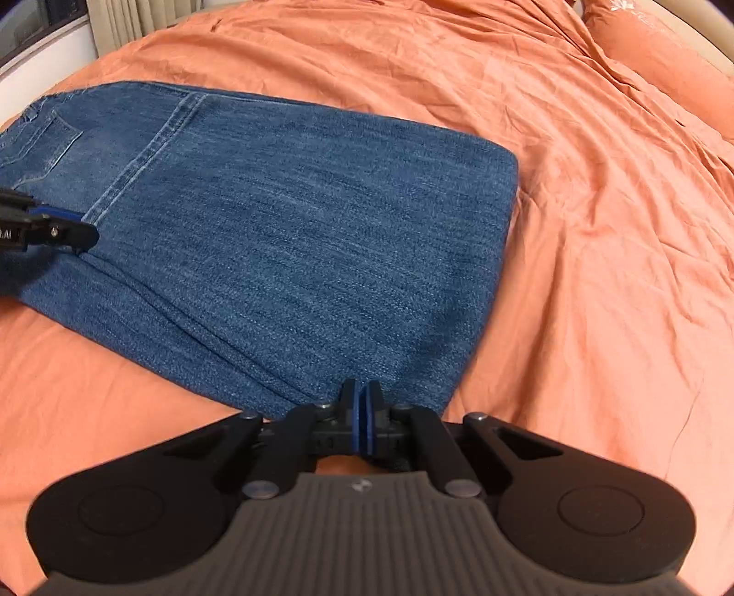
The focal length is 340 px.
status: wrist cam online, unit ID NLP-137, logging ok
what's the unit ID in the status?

NLP-137

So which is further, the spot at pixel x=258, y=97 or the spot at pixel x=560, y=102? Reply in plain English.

The spot at pixel x=560, y=102, by depth.

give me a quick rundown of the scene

A folded blue denim garment is lying on a wrinkled orange sheet. A black gripper is at the bottom edge with its fingers at the garment's near edge, and part of another black gripper-like device reaches in from the left. There's a bit of pale curtain at the top left and an orange pillow at the top right.

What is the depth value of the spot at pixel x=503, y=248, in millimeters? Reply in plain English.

Somewhere near 168 mm.

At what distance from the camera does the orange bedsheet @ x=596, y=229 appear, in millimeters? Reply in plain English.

I'd estimate 180 mm.

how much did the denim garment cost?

Can't tell its price from the photo.

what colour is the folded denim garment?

Dark blue

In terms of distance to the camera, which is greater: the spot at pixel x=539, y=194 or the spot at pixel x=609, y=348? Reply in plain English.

The spot at pixel x=539, y=194 is farther.

